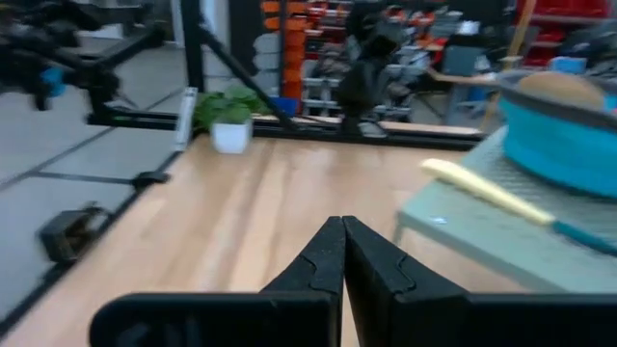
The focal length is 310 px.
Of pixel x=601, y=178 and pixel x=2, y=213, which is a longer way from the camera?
pixel x=2, y=213
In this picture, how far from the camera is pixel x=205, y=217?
46.5 cm
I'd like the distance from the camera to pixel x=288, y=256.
40.4 cm
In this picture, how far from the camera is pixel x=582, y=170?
27.7 cm
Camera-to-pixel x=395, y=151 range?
73.2 cm
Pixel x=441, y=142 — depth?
75.5 cm
